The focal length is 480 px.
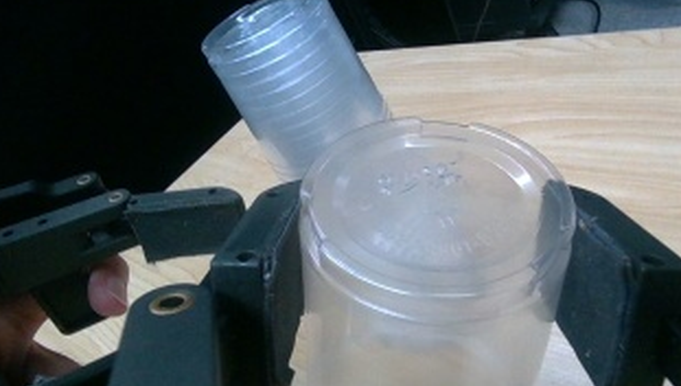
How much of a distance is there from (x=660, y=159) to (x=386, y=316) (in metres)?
0.277

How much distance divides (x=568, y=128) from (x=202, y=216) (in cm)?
27.4

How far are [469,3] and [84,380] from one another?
65.51 inches

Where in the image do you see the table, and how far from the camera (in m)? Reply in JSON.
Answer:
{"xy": [679, 121], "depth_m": 0.290}

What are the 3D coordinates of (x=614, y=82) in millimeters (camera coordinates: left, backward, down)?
(-208, -346, -84)

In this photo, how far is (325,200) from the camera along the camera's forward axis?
0.287 ft

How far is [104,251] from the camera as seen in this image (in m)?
0.170

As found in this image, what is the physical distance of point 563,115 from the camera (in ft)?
1.133

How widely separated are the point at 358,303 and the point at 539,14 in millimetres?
1739

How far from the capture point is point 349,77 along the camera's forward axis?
0.584 ft

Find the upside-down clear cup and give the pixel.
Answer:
(430, 264)

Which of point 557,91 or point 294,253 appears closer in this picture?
point 294,253

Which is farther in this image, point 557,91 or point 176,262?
point 176,262

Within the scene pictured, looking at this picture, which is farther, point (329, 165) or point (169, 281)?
point (169, 281)

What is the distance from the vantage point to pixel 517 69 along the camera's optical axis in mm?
419

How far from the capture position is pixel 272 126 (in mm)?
182

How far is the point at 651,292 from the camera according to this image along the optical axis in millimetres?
67

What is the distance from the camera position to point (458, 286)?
72 mm

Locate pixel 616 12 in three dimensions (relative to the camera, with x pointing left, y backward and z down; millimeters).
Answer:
(-933, -1536, -612)
